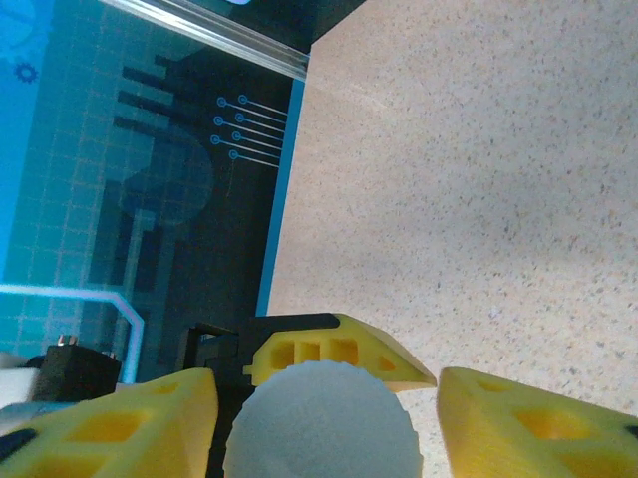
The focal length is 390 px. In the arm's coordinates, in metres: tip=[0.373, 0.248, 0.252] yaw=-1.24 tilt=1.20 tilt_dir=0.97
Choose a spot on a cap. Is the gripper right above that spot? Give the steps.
Cap: at (319, 423)
Where the gripper would land: (326, 387)
Gap right in the picture ≈ 0.003 m
Gap up in the picture ≈ -0.009 m
Picture right, in the arm's axes = (cos(yaw), sin(yaw)) = (cos(-1.24), sin(-1.24)) = (0.325, -0.946)
Picture up, in the arm's axes = (-sin(yaw), cos(yaw)) = (0.946, 0.325)
Move = gap right × picture right + gap up × picture up = 0.003 × (0.325, -0.946) + (-0.009) × (0.946, 0.325) = (-0.008, -0.006) m
New position = tip + move = (0.373, 0.248) + (-0.008, -0.006) = (0.365, 0.242) m
Distance to move = √((-0.008)² + (-0.006)²) = 0.010 m
Lined up (within 0.02 m)? 0.010 < 0.02, so yes
